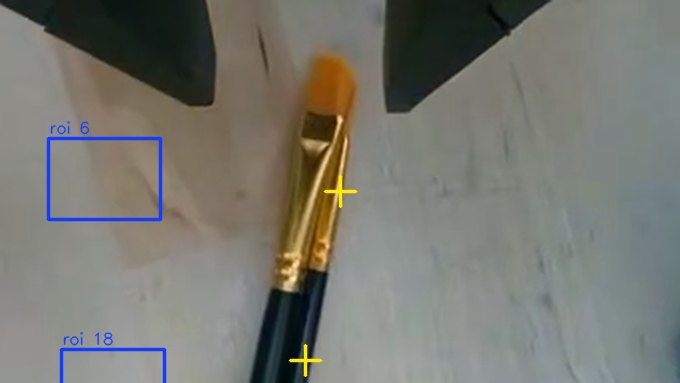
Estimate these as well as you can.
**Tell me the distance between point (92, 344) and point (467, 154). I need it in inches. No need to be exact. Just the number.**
3

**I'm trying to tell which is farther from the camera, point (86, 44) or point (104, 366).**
point (104, 366)

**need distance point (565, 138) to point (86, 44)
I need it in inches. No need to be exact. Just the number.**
4

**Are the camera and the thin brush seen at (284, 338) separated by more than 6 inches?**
No.

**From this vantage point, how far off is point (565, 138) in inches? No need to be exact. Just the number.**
5

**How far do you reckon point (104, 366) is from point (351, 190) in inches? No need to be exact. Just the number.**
2

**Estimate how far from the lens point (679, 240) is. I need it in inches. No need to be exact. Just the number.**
5

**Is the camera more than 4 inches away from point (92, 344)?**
Yes.

